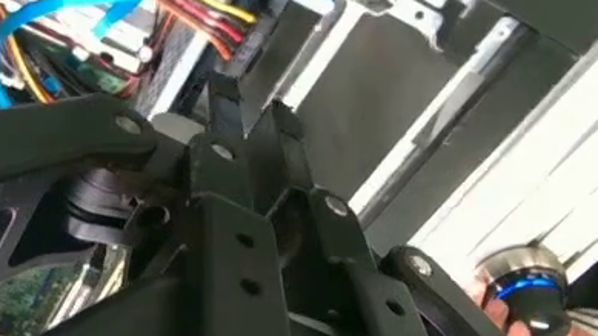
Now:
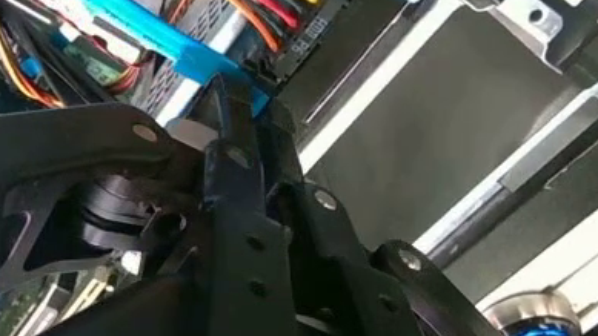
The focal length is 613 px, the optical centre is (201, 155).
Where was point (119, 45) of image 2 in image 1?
[123, 58]
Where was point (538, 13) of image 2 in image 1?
[421, 13]
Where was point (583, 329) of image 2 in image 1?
[569, 278]
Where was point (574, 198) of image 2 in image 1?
[468, 150]
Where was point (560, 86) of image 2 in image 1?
[450, 65]
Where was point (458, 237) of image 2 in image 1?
[389, 188]
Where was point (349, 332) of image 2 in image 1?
on the gripper
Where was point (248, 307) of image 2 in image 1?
on the gripper
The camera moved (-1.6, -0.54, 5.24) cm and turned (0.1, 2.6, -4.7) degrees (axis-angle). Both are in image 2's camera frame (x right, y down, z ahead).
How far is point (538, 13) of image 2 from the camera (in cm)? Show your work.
Same point in image 1: (421, 13)
Lens distortion: small
Corrected for the turn = (421, 13) rotated by (-0.1, -2.6, 4.7) degrees = (401, 33)
Disparity in x = 401 − 538 = -137 px
Pixels from centre = 401 − 201 = 200 px
Depth = (focal length × move right − pixels from centre × move ahead) ÷ disparity = (613 × (-1.6) − 200 × 5.24) ÷ (-137) = (-980.8 − 1048) ÷ (-137) = -2028.8 ÷ (-137) = 14.8 cm
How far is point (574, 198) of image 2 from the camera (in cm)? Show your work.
Same point in image 1: (468, 150)
Lens distortion: small
Corrected for the turn = (468, 150) rotated by (-0.1, -2.6, 4.7) degrees = (435, 172)
Disparity in x = 435 − 574 = -139 px
Pixels from centre = 435 − 201 = 234 px
Depth = (focal length × move right − pixels from centre × move ahead) ÷ disparity = (613 × (-1.6) − 234 × 5.24) ÷ (-139) = (-980.8 − 1226.16) ÷ (-139) = -2206.96 ÷ (-139) = 15.9 cm
